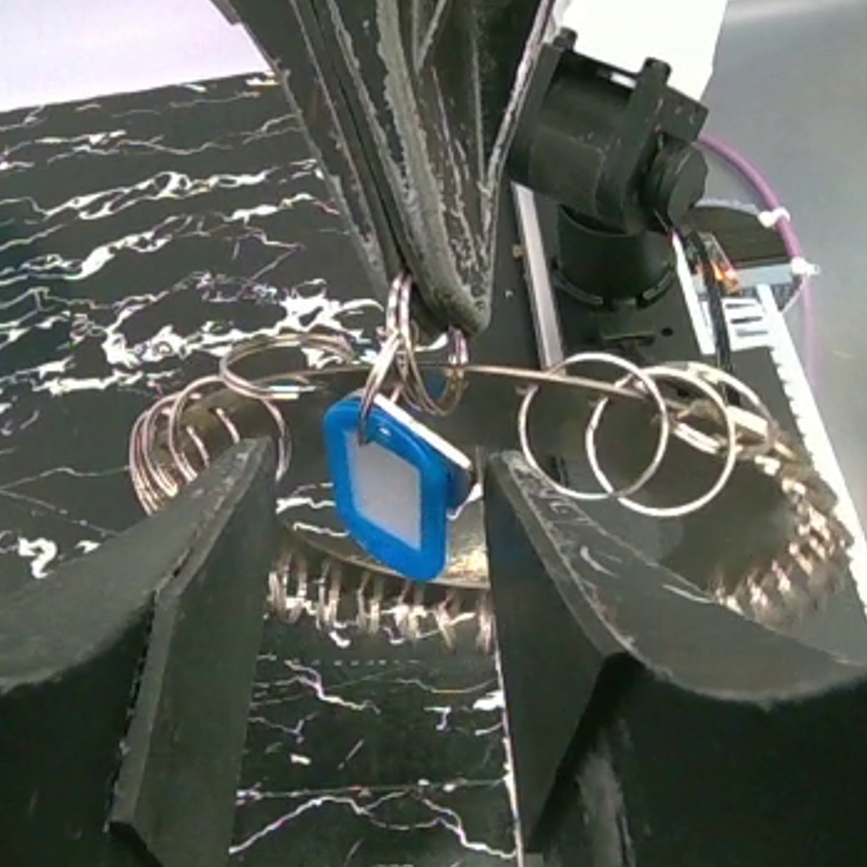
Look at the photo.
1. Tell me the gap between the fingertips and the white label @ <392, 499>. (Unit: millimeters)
4
